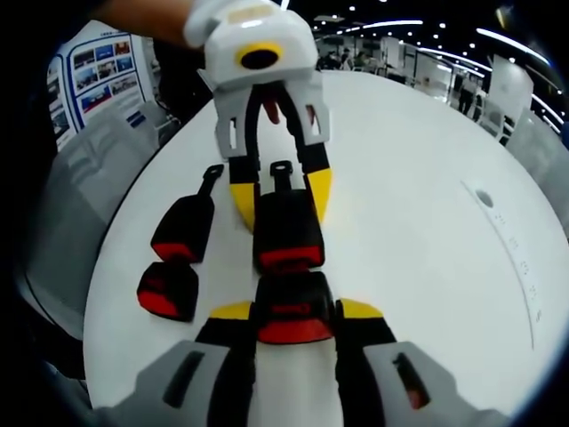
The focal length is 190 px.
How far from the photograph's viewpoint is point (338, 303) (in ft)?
0.35

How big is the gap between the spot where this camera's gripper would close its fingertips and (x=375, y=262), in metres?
0.07

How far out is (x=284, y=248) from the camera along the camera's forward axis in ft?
0.40

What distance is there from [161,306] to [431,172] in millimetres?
352

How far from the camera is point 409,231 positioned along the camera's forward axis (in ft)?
0.51

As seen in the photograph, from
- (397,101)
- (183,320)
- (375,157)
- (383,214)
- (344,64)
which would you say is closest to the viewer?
(183,320)

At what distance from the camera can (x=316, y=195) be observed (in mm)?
155

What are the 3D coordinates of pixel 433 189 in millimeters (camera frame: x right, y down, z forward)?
(187, -37, 192)

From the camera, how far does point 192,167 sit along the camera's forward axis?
0.27 m

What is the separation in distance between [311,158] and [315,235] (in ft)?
0.20

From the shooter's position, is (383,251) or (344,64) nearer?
(383,251)

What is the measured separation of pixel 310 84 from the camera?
0.405ft

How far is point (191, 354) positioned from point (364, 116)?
46.5 centimetres

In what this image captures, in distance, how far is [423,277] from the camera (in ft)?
0.41

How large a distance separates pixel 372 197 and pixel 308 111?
0.371 ft

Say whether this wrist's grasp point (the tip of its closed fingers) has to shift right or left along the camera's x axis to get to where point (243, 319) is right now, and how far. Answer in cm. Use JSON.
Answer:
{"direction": "left", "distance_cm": 2.8}

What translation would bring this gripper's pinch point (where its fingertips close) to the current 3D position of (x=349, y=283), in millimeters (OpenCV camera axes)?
(41, -11, 8)

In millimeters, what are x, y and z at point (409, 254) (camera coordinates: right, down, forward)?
(106, 34, 141)

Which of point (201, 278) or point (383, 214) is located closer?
point (201, 278)

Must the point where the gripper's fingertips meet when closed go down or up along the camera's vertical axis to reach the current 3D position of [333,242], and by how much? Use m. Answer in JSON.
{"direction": "up", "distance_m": 0.040}

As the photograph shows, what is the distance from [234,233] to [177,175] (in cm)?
17.8

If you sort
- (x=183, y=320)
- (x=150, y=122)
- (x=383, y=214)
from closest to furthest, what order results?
(x=183, y=320) → (x=383, y=214) → (x=150, y=122)

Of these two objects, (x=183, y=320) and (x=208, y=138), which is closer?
(x=183, y=320)

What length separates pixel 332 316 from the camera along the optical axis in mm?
99

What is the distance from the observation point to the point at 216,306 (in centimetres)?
12.8

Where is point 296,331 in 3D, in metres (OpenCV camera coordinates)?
(0.003, 0.066, 0.093)

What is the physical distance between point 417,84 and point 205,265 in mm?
6196
